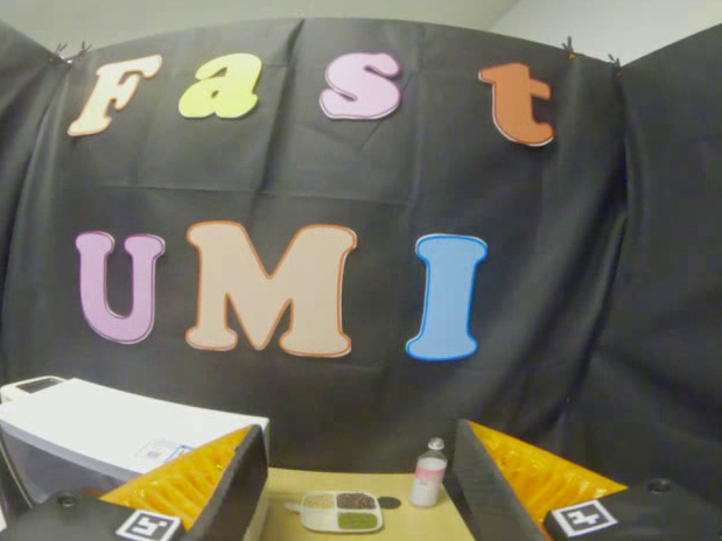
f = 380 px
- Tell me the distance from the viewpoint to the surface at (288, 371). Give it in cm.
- Depth: 85.2cm.
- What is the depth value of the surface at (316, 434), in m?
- Roughly 0.849m from the viewpoint.
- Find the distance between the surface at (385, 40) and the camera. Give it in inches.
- 36.7in or so.
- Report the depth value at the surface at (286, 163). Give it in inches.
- Roughly 34.8in from the viewpoint.
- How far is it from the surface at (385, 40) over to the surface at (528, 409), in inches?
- That's roughly 50.7in.
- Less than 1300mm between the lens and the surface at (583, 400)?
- Yes
